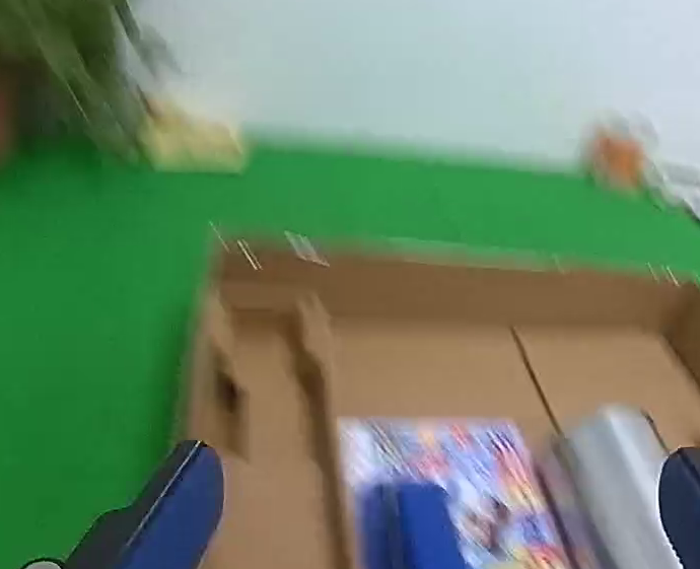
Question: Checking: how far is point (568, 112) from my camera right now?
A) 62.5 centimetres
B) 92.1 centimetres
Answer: B) 92.1 centimetres

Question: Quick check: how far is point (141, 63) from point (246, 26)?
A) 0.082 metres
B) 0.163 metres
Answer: B) 0.163 metres

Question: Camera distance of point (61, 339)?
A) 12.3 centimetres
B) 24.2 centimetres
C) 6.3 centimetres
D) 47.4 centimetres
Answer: D) 47.4 centimetres

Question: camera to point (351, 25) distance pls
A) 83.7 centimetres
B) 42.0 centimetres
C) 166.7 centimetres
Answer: A) 83.7 centimetres

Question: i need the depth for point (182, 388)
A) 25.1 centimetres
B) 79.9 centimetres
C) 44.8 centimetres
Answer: C) 44.8 centimetres

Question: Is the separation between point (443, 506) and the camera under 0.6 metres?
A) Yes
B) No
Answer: A) Yes

